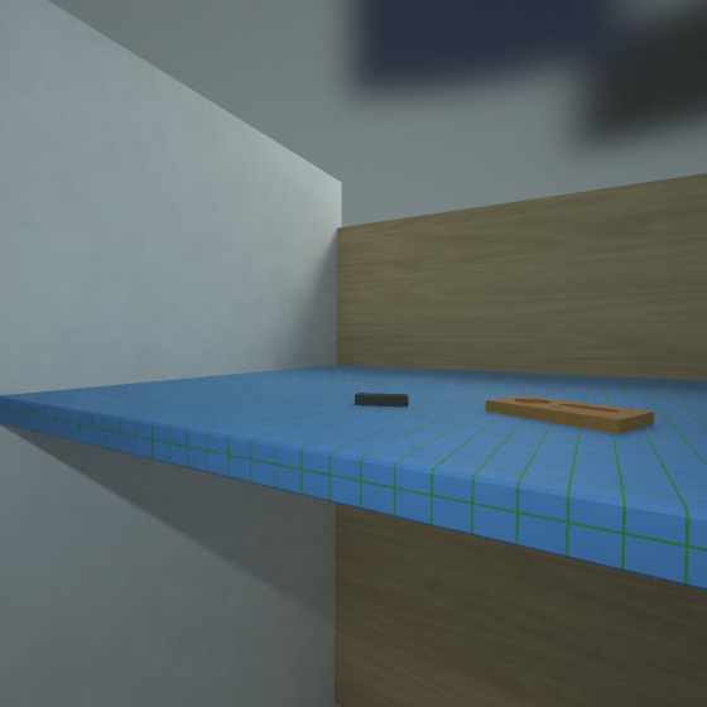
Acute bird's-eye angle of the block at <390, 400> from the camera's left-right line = 11°
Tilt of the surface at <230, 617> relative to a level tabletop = 90°
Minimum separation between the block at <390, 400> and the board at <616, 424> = 73 mm
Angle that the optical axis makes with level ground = 2°
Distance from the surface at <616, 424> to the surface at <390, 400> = 189 mm
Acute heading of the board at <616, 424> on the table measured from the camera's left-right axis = 54°
